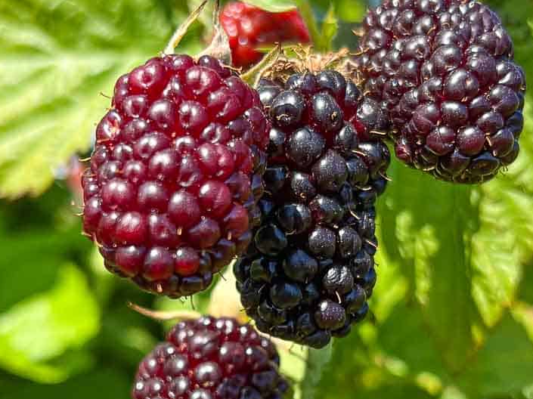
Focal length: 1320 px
Q: When you look at this photo, can you tell me which of the two, the leaf with jagged edge at 22,60 or the ripe black blackberry at 316,211, is positioned farther away from the camera that took it?
A: The leaf with jagged edge.
Q: wondering how long the ripe black blackberry at 316,211 is
I need it in centimetres.
A: 3.2 centimeters.
Q: Would the red berry at 176,174 go between two walls 3 centimeters apart? Reply YES or NO.
A: YES.
